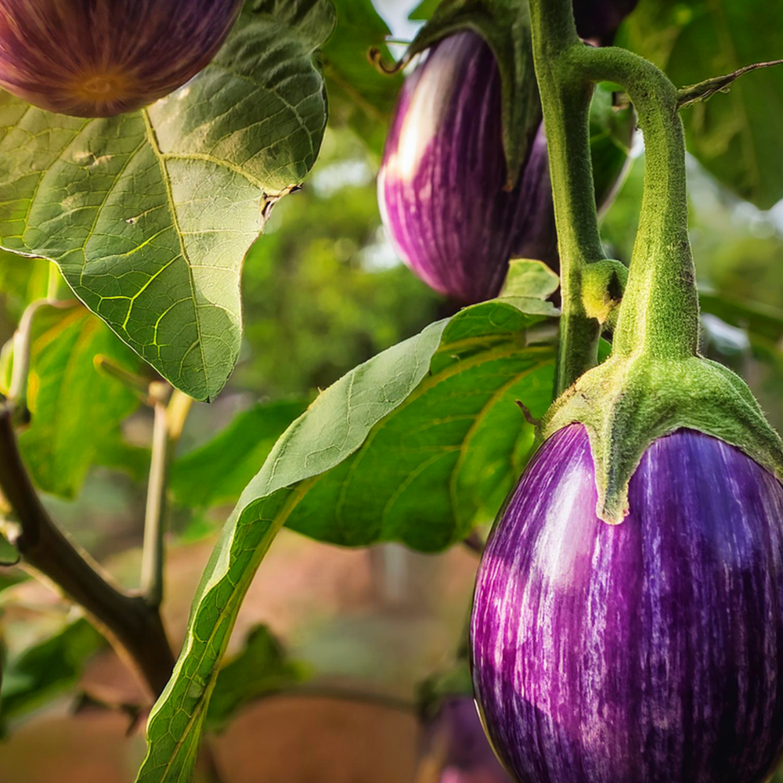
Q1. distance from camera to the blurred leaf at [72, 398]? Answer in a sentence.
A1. Measured from the camera, the blurred leaf at [72, 398] is 526 millimetres away.

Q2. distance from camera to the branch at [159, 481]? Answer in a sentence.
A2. Measured from the camera, the branch at [159, 481] is 507 millimetres away.

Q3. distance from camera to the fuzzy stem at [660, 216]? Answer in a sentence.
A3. Measured from the camera, the fuzzy stem at [660, 216] is 321 millimetres away.

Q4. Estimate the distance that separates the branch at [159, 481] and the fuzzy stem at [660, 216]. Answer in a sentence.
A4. Going straight from the branch at [159, 481] to the fuzzy stem at [660, 216] covers 249 millimetres.

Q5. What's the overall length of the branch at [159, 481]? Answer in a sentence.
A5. The maximum extent of the branch at [159, 481] is roughly 81 millimetres.

